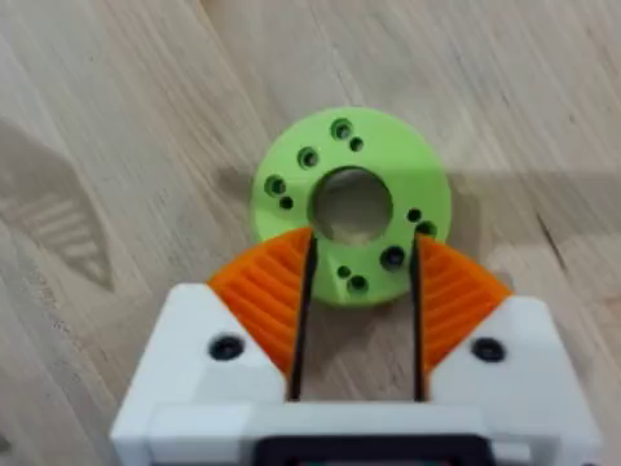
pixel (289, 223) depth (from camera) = 212 millimeters
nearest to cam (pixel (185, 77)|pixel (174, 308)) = pixel (174, 308)
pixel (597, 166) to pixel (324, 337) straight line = 153 millimeters
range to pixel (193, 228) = 238 millimeters
